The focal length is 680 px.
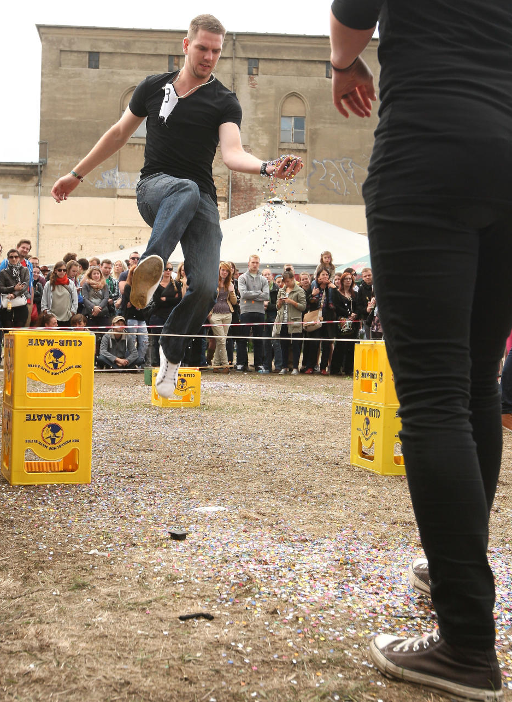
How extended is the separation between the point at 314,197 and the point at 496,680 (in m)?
31.6

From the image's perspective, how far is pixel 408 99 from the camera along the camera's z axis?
5.67 feet

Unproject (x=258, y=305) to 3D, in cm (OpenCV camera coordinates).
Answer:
(4, -93, 1384)

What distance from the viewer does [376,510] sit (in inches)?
145

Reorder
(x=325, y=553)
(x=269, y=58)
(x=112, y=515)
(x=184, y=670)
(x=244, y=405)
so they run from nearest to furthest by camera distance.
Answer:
1. (x=184, y=670)
2. (x=325, y=553)
3. (x=112, y=515)
4. (x=244, y=405)
5. (x=269, y=58)

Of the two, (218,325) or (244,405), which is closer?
(244,405)

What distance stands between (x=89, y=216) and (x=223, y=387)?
72.3 feet

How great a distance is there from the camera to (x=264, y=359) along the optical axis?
47.0 ft

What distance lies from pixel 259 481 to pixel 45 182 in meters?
29.5

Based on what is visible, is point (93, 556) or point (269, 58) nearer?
point (93, 556)

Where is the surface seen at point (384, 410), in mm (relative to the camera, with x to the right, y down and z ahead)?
(937, 435, 4948)

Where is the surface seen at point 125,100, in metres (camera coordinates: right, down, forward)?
(-6.12, -11.78, 31.88)

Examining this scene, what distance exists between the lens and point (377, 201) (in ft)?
5.82

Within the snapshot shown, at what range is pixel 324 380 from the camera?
42.3ft

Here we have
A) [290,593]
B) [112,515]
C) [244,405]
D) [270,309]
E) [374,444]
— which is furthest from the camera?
[270,309]

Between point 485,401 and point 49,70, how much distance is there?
34.3 m

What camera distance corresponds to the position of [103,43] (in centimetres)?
3187

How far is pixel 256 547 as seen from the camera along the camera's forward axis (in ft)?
9.51

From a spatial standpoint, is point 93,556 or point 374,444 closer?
point 93,556

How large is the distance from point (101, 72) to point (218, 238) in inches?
1230

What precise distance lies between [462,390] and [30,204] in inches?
1242

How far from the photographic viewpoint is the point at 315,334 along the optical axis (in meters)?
13.8

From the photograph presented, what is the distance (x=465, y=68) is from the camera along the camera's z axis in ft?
5.54
